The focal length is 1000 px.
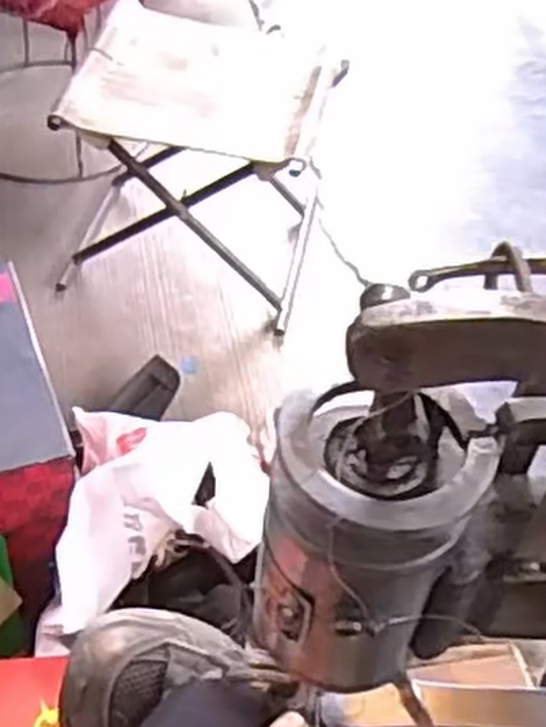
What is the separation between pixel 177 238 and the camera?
46.11 inches

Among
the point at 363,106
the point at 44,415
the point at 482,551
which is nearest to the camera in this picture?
the point at 482,551

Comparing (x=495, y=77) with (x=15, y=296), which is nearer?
(x=15, y=296)

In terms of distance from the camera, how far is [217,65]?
1017 millimetres

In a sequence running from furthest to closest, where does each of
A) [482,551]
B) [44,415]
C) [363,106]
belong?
[363,106] > [44,415] > [482,551]

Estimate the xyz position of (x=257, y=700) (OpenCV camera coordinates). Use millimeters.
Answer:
(-7, 135, 405)

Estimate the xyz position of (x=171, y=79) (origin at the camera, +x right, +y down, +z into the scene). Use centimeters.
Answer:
(-10.3, -28.9, 99.5)

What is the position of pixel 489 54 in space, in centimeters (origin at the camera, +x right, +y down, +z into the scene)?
(32.0, -46.1, 150.6)

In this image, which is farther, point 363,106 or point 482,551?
point 363,106

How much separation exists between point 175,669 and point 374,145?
100.5 cm

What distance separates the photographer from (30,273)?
1091mm

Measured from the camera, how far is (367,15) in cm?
153.7

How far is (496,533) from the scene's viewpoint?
0.309m

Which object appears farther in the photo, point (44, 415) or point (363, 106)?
point (363, 106)

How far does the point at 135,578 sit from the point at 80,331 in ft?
1.245

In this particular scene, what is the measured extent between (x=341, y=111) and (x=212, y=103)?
1.348 feet

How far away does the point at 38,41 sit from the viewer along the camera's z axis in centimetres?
134.1

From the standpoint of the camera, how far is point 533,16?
1.572 meters

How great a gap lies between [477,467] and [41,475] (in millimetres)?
488

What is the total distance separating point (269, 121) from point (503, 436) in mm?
749

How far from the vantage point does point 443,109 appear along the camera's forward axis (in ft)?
4.636

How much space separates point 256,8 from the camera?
4.939 feet

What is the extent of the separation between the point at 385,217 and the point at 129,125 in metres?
0.426
